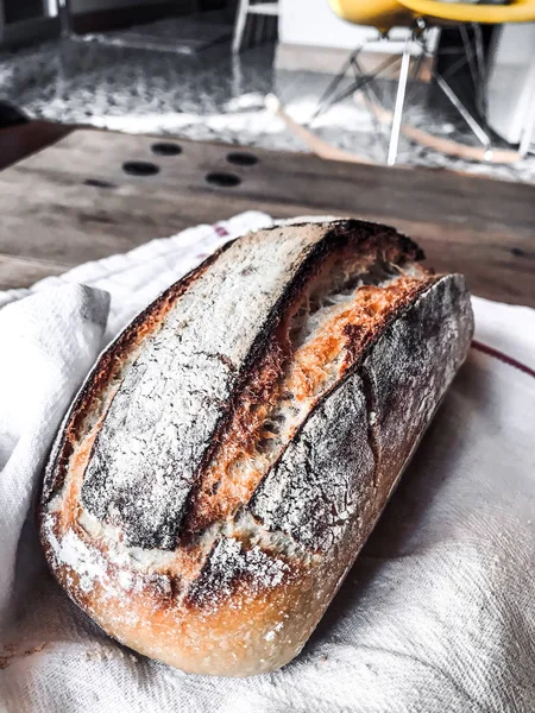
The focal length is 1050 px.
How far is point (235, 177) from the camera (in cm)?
121.2
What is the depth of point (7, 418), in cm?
68.6
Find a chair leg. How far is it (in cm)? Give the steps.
Position in the image: (400, 102)
Edges: (390, 165), (410, 35)
Span in pixels = √((410 - 390)² + (165 - 35)²) = 132 px
Real span ≈ 31.0 cm
Distance = focal length × real span / span in pixels = 1050 × 31.0 / 132 = 246.6 cm
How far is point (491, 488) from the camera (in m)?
0.741
